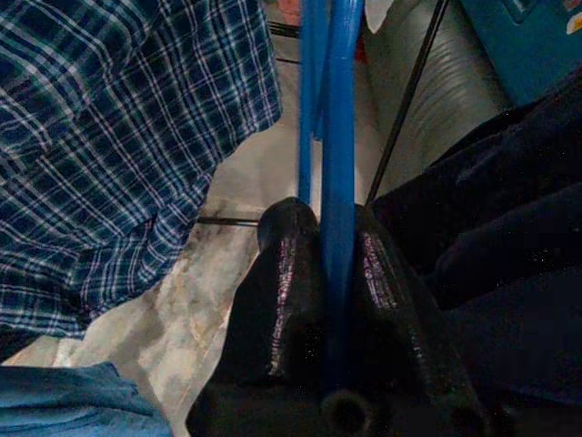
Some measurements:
depth at the point at (327, 176) (millimetres)	76
the point at (393, 259) depth from viewpoint (millimetres)	69
farther from viewpoint the point at (380, 331) vs the point at (174, 385)	point at (174, 385)
point-to-point distance the point at (174, 385)–the point at (276, 209) (millimetres)	757
camera range to the point at (314, 338) (millimetres)	60
the point at (276, 209) distance from lens (millimetres)	86
real distance the point at (327, 176) to the point at (314, 338) (millimetres)	32
range to the point at (214, 302) (millimetres)	810
